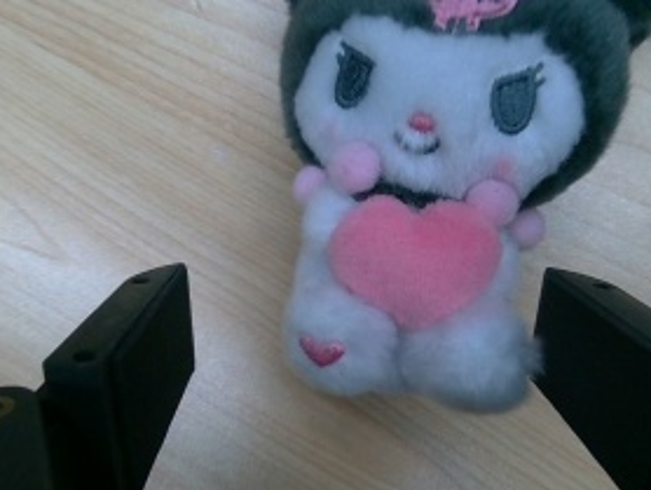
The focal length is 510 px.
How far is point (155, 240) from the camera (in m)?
0.144
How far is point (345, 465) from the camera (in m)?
0.144
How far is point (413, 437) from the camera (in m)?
0.144
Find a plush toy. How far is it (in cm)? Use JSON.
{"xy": [453, 97], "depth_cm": 9.5}
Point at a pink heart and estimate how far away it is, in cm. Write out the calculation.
Location: (415, 259)
Opposite edges: (365, 202), (466, 303)
Apparent size = √((466 − 365)² + (303 − 202)²) = 143 px
True size ≈ 2.6 cm
Distance from the camera = focal length × true size ÷ apparent size = 510 × 2.6 ÷ 143 = 9.3 cm
